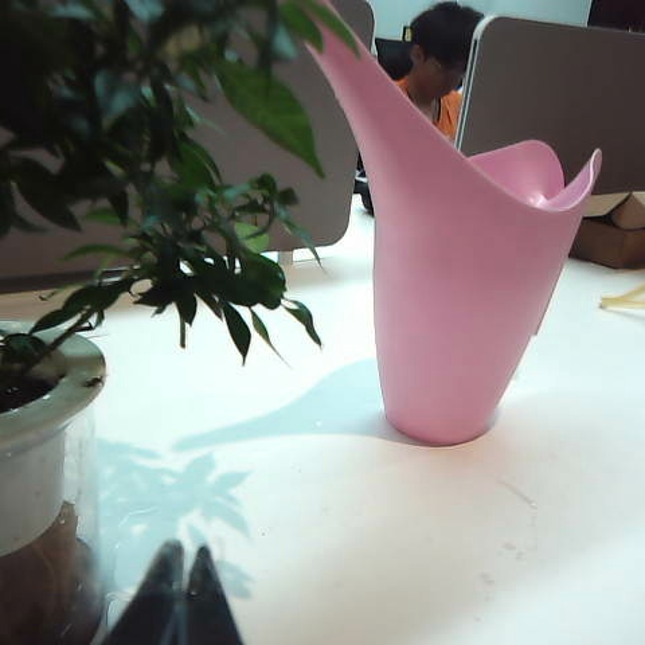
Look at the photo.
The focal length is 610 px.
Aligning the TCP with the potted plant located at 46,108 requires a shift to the left.
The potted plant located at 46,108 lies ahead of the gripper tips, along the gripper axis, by 8.9 cm.
